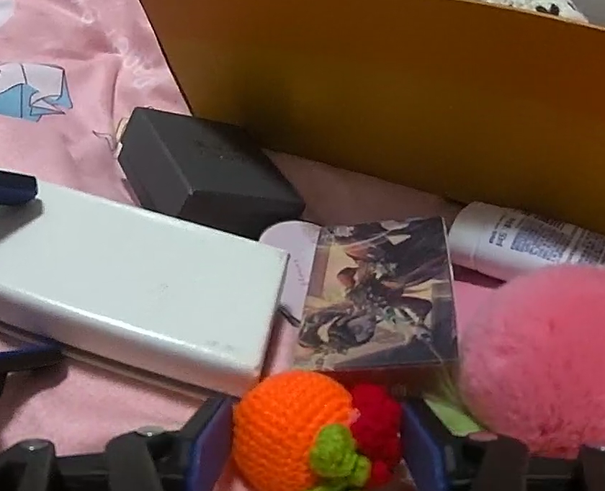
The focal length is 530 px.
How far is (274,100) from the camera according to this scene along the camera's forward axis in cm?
28.0

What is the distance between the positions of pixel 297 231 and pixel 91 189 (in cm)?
10.2

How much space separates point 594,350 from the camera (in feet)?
0.436

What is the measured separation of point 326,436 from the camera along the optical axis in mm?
126

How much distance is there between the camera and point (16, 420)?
159mm

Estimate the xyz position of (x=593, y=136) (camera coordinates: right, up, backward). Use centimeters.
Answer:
(11.4, 4.5, -18.9)

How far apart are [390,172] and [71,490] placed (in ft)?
0.751

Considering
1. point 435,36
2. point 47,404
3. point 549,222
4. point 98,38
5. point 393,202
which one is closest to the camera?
point 47,404

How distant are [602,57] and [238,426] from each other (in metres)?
0.169

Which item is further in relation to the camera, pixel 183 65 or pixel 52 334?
pixel 183 65

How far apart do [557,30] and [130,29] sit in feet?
1.038

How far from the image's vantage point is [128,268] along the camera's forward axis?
182 mm

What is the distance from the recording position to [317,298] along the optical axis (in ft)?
0.674

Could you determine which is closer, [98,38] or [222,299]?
[222,299]

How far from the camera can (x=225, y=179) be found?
9.84 inches

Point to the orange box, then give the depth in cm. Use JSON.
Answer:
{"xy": [472, 88], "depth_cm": 20.7}

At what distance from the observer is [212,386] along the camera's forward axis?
170 millimetres

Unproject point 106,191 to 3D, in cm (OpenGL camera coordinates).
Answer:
(-9.8, 2.8, -25.9)

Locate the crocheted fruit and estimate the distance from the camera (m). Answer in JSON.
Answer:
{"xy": [306, 440], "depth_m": 0.128}
